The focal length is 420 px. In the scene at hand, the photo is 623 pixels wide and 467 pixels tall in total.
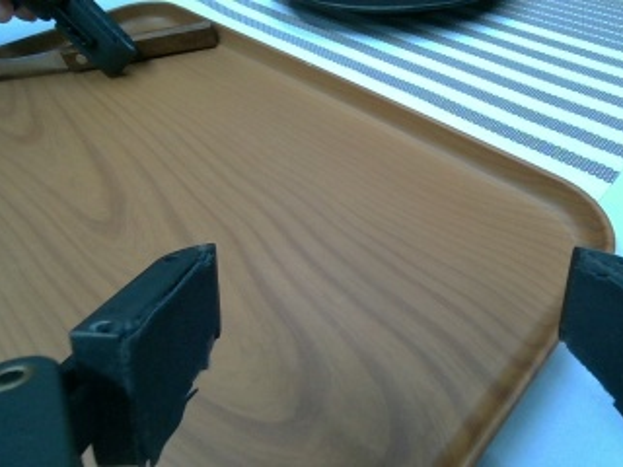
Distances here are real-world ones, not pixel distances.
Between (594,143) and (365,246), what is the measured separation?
0.455 ft

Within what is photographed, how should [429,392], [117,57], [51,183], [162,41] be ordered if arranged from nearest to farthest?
[429,392], [51,183], [117,57], [162,41]

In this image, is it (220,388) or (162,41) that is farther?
(162,41)

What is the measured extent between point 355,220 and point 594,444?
11.3cm

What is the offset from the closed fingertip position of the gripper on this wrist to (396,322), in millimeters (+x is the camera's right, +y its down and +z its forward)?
(12, 23, 36)

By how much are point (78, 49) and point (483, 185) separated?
0.26 m

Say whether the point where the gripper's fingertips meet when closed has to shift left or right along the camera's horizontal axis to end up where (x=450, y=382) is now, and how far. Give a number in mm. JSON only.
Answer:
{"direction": "right", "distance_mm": 26}

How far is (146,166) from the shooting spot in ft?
0.73

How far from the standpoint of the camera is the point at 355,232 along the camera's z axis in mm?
177

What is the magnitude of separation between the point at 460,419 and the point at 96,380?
0.335ft

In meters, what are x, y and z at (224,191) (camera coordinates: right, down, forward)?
(-0.040, -0.020, 0.203)

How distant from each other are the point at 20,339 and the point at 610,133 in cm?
28.2

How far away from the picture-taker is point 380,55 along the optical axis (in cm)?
28.5

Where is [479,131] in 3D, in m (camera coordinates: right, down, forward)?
(0.091, -0.055, 0.220)

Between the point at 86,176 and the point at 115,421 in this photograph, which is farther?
the point at 86,176

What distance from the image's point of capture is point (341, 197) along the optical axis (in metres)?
0.19

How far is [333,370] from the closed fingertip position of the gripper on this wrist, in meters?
0.05

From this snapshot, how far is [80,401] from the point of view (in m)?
0.06

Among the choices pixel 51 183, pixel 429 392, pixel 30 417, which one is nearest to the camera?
pixel 30 417

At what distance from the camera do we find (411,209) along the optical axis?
182mm

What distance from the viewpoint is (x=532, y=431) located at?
0.12m

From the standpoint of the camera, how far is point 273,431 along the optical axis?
0.13 meters

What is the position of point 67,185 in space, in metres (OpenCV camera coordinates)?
(-0.119, -0.023, 0.218)

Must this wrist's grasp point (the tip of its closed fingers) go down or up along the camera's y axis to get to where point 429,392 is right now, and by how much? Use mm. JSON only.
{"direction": "down", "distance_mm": 41}

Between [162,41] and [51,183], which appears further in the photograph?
[162,41]

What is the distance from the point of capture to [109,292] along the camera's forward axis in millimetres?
171

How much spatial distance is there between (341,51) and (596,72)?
16.5 centimetres
